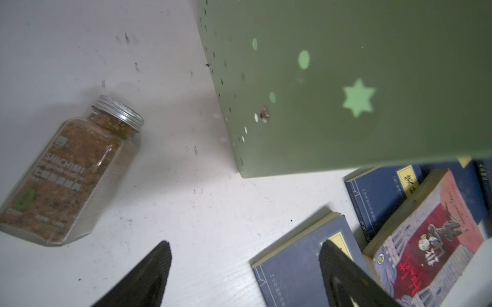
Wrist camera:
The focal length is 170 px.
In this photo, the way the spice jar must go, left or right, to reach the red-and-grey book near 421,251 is right.
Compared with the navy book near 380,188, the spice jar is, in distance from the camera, closer.
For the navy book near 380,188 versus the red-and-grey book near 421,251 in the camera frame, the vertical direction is up.
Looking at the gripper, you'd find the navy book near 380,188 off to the right in this shot.
